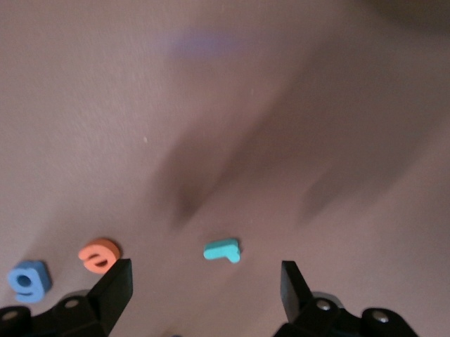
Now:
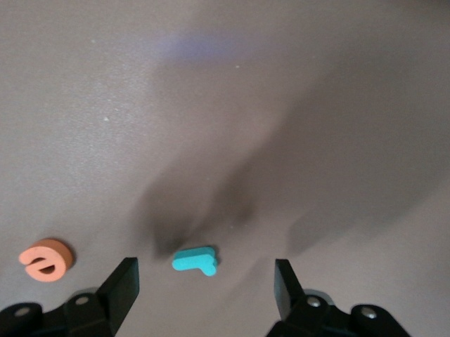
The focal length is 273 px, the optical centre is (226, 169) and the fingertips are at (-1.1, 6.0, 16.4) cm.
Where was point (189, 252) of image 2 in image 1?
[217, 244]
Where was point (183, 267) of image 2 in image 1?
[213, 257]
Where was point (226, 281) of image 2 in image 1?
[248, 265]
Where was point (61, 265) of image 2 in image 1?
[112, 259]
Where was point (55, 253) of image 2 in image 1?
[106, 249]
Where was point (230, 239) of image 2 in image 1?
[250, 230]
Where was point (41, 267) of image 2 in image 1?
[96, 261]
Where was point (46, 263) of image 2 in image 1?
[99, 258]
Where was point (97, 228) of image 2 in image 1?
[136, 226]
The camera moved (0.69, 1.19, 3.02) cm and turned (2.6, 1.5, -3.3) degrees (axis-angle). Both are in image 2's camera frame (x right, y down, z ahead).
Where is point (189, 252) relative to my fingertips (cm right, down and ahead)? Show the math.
In image 1: (217, 244)
Lens distortion: small
Without the rotation = (217, 244) rotated by (-2.6, -1.5, 3.3) degrees = (205, 257)
Parallax in x = 205 - 189 = 16 px
Pixels from centre = 205 - 226 = -21 px
Depth = (focal length · move right - pixels from centre · move ahead) / parallax = (273 · 0.69 - (-21) · 3.02) / 16 = (188.37 - (-63.42)) / 16 = 251.79 / 16 = 15.7 cm
Right of the camera = (x - centre x) · depth / focal length = (189 - 226) · 15.7 / 273 = -2.1 cm
Down from the camera = (y - centre y) · depth / focal length = (252 - 169) · 15.7 / 273 = 4.8 cm
From the fingertips = (right, down, depth) - fingertips = (-2.1, 4.8, 15.7) - (-1.1, 6.0, 16.4) = (-1.0, -1.2, -0.7) cm
Would the fingertips close on that exact spot? maybe
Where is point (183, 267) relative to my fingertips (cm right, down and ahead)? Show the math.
In image 1: (213, 257)
Lens distortion: small
Without the rotation = (213, 257) rotated by (-2.6, -1.5, 3.3) degrees = (200, 270)
Parallax in x = 200 - 183 = 17 px
Pixels from centre = 200 - 226 = -26 px
Depth = (focal length · move right - pixels from centre · move ahead) / parallax = (273 · 0.69 - (-26) · 3.02) / 17 = (188.37 - (-78.52)) / 17 = 266.89 / 17 = 15.7 cm
Right of the camera = (x - centre x) · depth / focal length = (183 - 226) · 15.7 / 273 = -2.5 cm
Down from the camera = (y - centre y) · depth / focal length = (267 - 169) · 15.7 / 273 = 5.6 cm
From the fingertips = (right, down, depth) - fingertips = (-2.5, 5.6, 15.7) - (-1.1, 6.0, 16.4) = (-1.4, -0.4, -0.7) cm
Would the fingertips close on that exact spot? yes
